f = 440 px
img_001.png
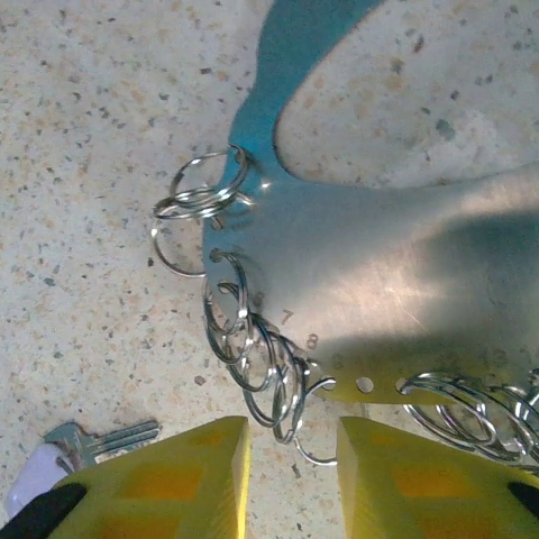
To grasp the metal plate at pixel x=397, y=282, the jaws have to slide right.
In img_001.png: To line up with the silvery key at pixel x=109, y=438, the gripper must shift left.
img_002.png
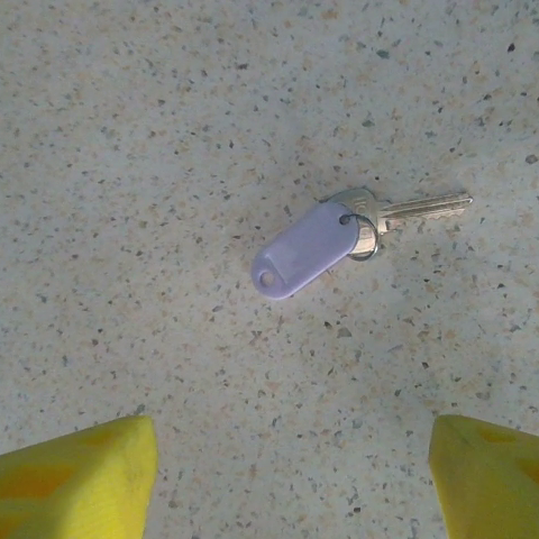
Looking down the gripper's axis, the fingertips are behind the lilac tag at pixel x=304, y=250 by 3.6 in.
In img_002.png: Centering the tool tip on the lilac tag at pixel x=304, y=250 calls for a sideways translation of 0.2 in to the right.
